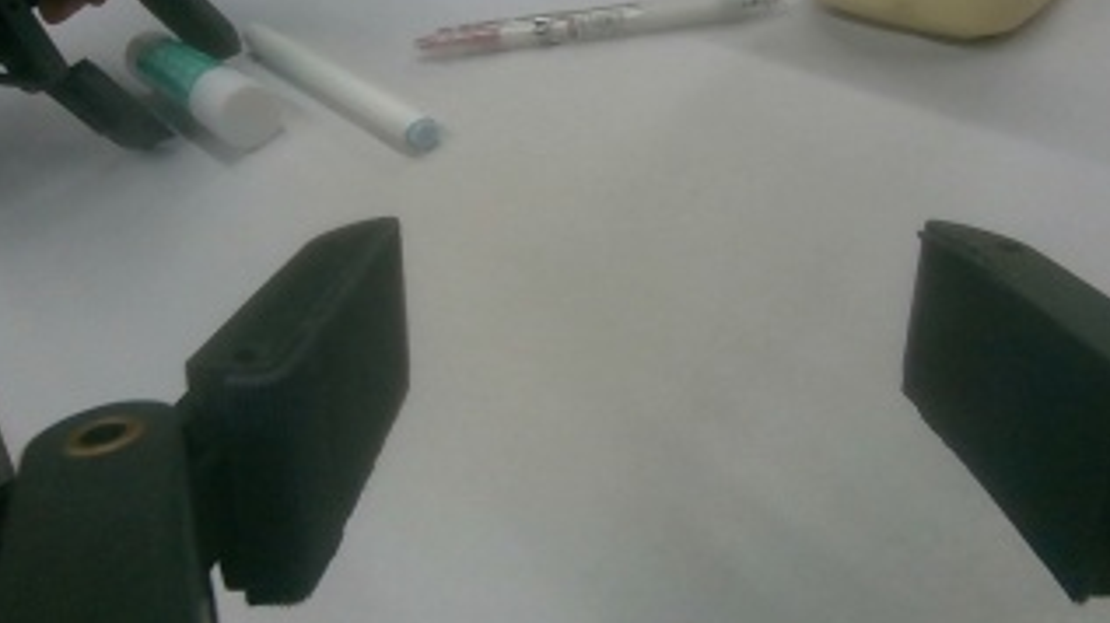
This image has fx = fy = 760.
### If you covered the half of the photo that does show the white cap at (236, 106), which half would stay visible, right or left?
Right

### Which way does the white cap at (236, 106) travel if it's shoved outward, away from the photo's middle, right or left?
Left

